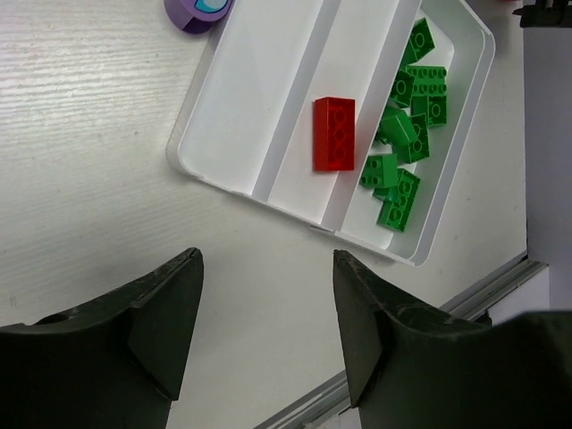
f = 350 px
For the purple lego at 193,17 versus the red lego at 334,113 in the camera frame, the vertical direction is up.
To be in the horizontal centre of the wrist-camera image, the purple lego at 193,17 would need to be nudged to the right.
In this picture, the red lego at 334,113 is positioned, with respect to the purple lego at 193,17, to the right.
